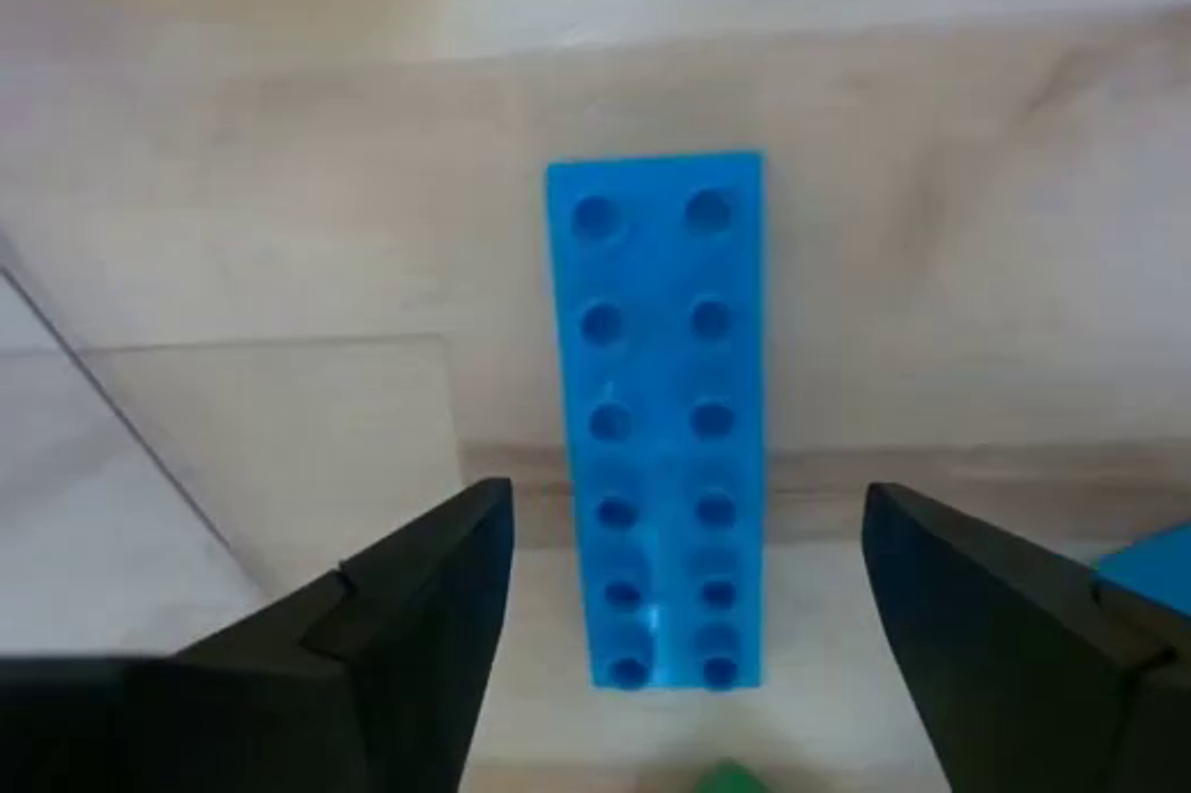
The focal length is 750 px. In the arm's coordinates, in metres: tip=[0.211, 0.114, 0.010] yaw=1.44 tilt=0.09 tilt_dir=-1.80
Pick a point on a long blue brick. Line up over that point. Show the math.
Long blue brick: pixel (656, 414)
Spot straight below the gripper: (696, 470)
Gap right in the image ≈ -0.006 m
Gap up in the image ≈ 0.009 m
Image right, in the arm's axes = (cos(yaw), sin(yaw)) = (cos(1.44), sin(1.44)) = (0.130, 0.991)
Image up, in the arm's axes = (-sin(yaw), cos(yaw)) = (-0.991, 0.130)
Move = gap right × image right + gap up × image up = -0.006 × (0.130, 0.991) + 0.009 × (-0.991, 0.130) = (-0.010, -0.005) m
Target = tip + move = (0.211, 0.114) + (-0.010, -0.005) = (0.201, 0.109) m
Distance to move = √((-0.010)² + (-0.005)²) = 0.011 m
Lined up to begin with (within 0.02 m)? 0.011 < 0.02, so yes
